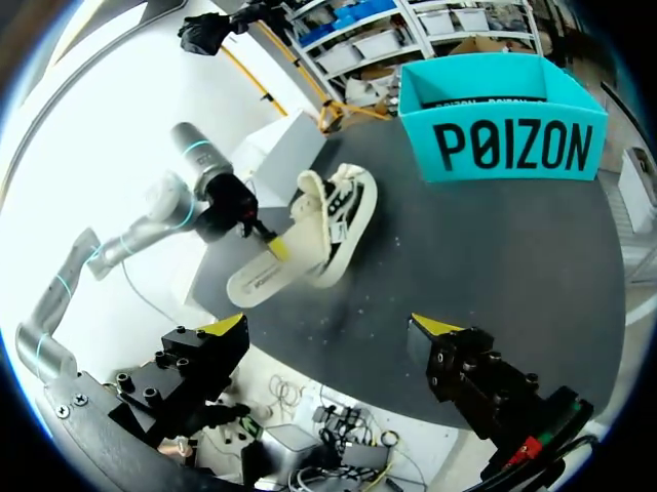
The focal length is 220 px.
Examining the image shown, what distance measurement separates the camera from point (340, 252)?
373mm

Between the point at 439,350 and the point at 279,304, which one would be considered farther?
the point at 279,304

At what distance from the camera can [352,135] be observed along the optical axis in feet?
2.000

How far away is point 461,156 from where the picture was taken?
0.291 meters

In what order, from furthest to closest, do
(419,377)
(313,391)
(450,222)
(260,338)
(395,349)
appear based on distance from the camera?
1. (313,391)
2. (260,338)
3. (450,222)
4. (395,349)
5. (419,377)

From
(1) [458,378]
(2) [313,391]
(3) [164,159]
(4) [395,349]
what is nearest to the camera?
(1) [458,378]

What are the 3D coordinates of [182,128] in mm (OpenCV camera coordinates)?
(-308, -240, 330)

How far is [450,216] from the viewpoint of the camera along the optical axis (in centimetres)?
32.1

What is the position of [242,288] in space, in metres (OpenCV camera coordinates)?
(-0.132, 0.069, 0.309)

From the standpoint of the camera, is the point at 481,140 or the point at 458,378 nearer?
the point at 458,378

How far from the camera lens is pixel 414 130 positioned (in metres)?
0.287

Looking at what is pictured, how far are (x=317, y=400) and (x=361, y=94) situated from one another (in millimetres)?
2820

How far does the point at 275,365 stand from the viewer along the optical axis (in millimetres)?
1233

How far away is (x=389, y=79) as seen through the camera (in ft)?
5.476

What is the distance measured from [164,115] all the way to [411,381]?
6.600 feet

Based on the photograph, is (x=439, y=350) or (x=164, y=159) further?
(x=164, y=159)

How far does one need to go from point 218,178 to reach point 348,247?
0.858 feet

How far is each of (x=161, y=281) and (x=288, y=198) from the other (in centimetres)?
138.3

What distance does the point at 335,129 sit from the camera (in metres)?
2.183

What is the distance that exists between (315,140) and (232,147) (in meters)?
1.373

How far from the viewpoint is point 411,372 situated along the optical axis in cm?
24.1

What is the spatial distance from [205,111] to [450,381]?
205.7 cm

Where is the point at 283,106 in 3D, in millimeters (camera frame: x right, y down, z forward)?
(-511, -1543, 2055)
